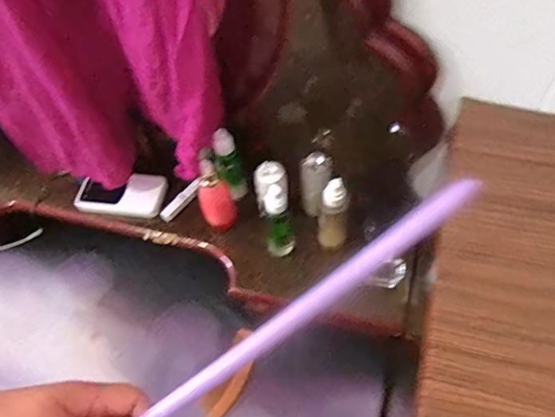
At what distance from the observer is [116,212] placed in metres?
0.830

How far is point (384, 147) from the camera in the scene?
823 millimetres

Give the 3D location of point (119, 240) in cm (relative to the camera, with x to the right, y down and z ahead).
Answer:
(-28.7, 5.9, 90.5)

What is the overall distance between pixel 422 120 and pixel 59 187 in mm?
641

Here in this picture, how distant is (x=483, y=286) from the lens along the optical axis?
45.7 centimetres

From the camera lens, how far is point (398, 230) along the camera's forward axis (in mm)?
351

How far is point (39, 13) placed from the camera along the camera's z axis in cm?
65.2

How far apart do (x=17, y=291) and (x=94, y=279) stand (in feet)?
0.469

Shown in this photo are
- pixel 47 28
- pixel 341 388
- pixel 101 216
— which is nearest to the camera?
pixel 47 28

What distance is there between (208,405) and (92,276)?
0.317m

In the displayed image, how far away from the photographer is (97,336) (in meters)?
0.858

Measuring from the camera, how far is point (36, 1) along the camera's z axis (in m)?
0.641

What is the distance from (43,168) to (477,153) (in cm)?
71.1

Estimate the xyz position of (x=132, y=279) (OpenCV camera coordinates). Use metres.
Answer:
(-0.258, 0.127, 0.887)

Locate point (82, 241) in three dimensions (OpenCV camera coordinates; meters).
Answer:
(-0.359, 0.061, 0.921)

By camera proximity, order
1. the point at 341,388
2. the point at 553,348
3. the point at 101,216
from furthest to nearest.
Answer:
the point at 101,216 → the point at 341,388 → the point at 553,348

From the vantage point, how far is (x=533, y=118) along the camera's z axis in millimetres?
567

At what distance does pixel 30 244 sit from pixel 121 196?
0.850 feet

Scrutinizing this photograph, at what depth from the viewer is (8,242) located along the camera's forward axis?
3.073ft

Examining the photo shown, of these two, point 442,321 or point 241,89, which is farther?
point 241,89

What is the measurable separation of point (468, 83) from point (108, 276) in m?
0.677

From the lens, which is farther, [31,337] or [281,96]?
[31,337]

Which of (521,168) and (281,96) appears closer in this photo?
(521,168)
